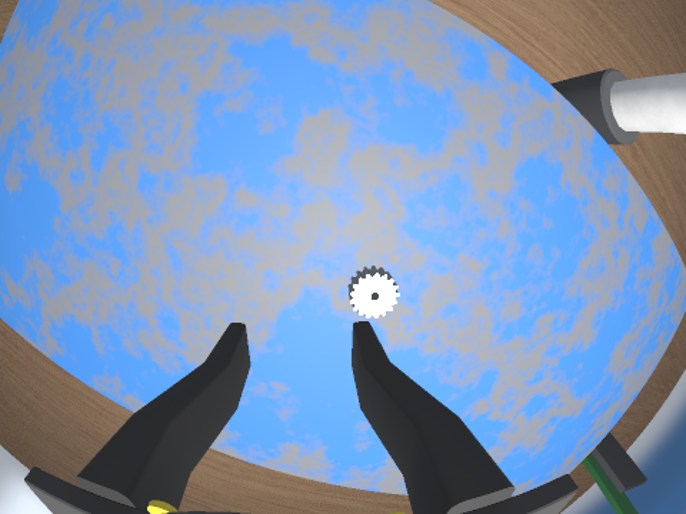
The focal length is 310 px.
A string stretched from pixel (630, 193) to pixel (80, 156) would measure 0.639 metres.
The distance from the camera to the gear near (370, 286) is 0.252 metres.
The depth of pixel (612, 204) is 0.269 metres.
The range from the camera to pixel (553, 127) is 0.240 metres.
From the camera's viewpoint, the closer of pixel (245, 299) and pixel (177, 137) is pixel (177, 137).
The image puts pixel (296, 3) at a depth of 0.196 metres.
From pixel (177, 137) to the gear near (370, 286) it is 0.210 metres.
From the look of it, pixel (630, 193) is 0.266 metres from the camera.
